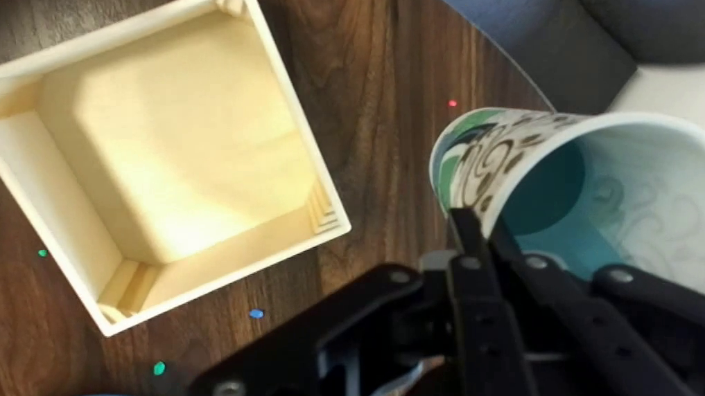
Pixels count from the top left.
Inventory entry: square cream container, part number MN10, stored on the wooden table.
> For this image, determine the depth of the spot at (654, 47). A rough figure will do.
In camera coordinates, the spot at (654, 47) has a depth of 1048 mm.
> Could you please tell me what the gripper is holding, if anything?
A patterned cup
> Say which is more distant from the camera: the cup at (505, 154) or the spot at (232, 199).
Seen from the camera, of the cup at (505, 154) and the spot at (232, 199) the further one is the spot at (232, 199).
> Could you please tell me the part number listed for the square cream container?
MN10
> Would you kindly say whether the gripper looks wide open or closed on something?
Closed on something
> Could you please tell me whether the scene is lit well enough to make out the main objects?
Yes, well enough
